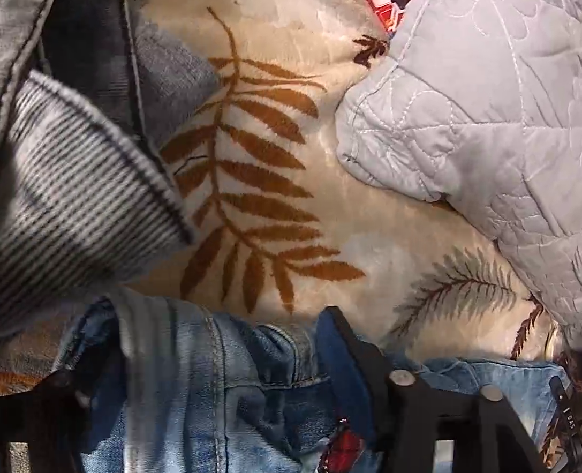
is the cream leaf-print blanket at [291, 53] behind the blue jeans at [194, 438] depth-wise
Return a boolean. -> True
What distance separates the surface at [333, 69] from the camera? (in centimetres) Just the number. -> 20.1
Work out whether the surface at [310, 451] or the surface at [275, 302] is the more distant one. -> surface at [275, 302]
what is distance of the surface at [460, 120] to the camera
(in centimetres) Just the number. -> 17.2
closer to camera: the surface at [487, 238] or the surface at [39, 209]? -> surface at [39, 209]
Distance of the surface at [349, 167] from the lens? (in centimetres) Just the number. -> 20.1
